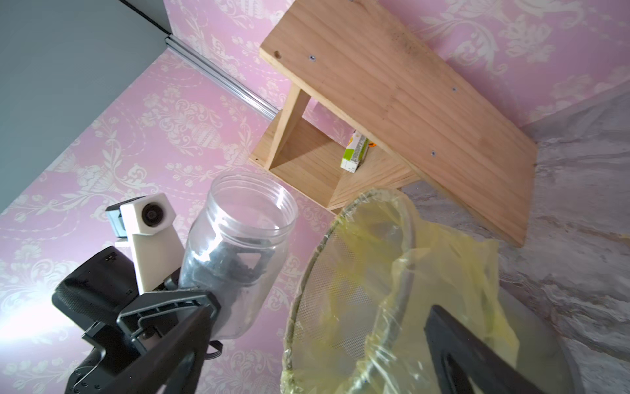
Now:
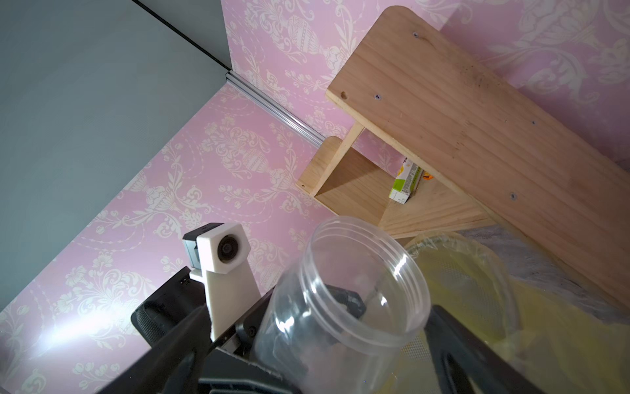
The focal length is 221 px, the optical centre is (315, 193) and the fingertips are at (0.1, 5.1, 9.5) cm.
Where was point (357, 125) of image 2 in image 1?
[294, 87]
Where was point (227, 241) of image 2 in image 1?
[151, 208]
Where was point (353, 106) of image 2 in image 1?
[287, 66]
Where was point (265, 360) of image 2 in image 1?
[185, 285]
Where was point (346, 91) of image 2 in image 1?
[280, 51]
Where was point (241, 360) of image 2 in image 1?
[165, 291]
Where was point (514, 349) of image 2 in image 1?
[406, 263]
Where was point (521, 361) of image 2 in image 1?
[410, 270]
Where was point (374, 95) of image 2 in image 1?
[309, 56]
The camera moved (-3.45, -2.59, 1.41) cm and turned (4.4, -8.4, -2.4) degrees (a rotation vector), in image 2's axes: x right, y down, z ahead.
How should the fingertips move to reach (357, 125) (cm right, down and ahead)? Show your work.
Same point in image 1: (294, 87)
Lens distortion: small
With the camera's turn undone = (294, 87) rotated by (-4.4, 8.4, 2.4) degrees = (331, 107)
Parallax in x = 331 - 357 = -26 px
Pixels from centre = 331 - 315 = 16 px
Depth = (focal length * move right - pixels from centre * move ahead) / parallax = (221 * (-3.45) - 16 * 1.41) / (-26) = (-762.45 - 22.56) / (-26) = -785.01 / (-26) = 30.2 cm
Right of the camera ~ 5.8 cm
Down from the camera ~ -8.6 cm
From the fingertips = (right, down, depth) - fingertips = (5.8, -8.6, 30.2) - (0.1, 5.1, 9.5) = (5.7, -13.7, 20.7) cm
Between the fingers? no
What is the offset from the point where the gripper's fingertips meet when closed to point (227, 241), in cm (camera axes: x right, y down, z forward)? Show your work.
Same point in image 1: (151, 208)
Lens distortion: small, but non-square pixels can throw off triangulation
Depth ~ 18.2 cm
Right of the camera ~ -7.2 cm
Down from the camera ~ 3.7 cm
From the fingertips = (right, down, depth) - fingertips = (-7.2, 3.7, 18.2) - (0.1, 5.1, 9.5) = (-7.3, -1.4, 8.7) cm
Between the fingers? no
